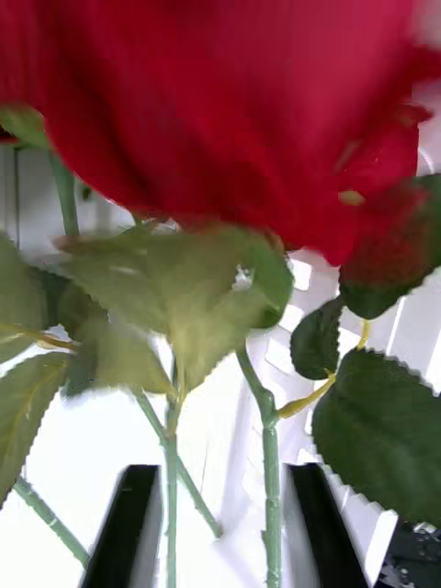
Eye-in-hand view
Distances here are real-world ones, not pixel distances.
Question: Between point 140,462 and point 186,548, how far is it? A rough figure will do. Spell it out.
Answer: ten centimetres

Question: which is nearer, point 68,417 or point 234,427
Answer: point 68,417

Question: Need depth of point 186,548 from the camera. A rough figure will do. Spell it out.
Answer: twenty-six centimetres

